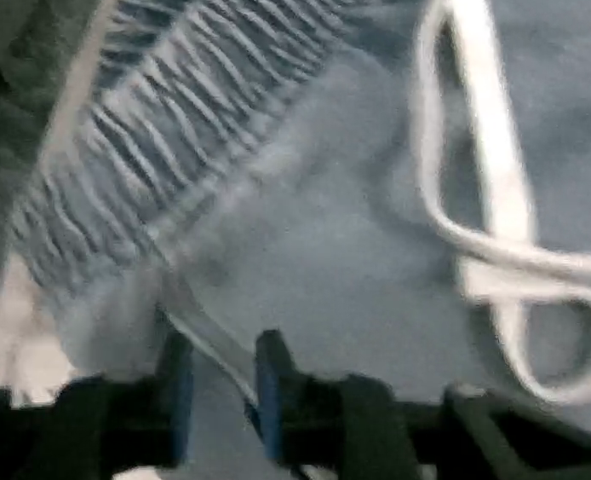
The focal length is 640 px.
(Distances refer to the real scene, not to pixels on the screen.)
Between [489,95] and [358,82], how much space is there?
0.131 feet

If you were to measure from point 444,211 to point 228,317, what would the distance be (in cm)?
6.9

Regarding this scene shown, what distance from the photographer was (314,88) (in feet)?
0.60

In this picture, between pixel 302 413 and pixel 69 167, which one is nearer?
pixel 302 413

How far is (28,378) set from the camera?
0.636 ft

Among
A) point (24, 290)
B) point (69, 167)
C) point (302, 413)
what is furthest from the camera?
point (24, 290)

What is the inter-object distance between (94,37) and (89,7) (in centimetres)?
1.8

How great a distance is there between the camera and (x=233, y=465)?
0.17m

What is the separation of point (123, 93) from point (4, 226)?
94mm

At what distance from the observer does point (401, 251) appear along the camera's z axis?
7.05 inches

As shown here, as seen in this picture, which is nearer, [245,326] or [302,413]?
[302,413]

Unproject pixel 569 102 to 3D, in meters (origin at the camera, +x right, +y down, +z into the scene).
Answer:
(0.086, -0.040, 0.177)

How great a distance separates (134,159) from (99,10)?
0.09m

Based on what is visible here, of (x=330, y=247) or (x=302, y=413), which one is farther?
(x=330, y=247)

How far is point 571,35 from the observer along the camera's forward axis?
0.579 ft

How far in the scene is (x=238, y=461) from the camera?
0.17m

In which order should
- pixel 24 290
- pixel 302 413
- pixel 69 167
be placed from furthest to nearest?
pixel 24 290
pixel 69 167
pixel 302 413

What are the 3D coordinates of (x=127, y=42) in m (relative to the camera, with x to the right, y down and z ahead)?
(-0.058, -0.068, 0.203)

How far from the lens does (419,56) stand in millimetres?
180

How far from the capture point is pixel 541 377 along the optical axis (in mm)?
169

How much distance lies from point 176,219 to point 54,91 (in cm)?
9.4

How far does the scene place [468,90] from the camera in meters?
0.18

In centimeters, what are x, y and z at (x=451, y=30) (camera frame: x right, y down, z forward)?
(4.9, -6.2, 17.8)
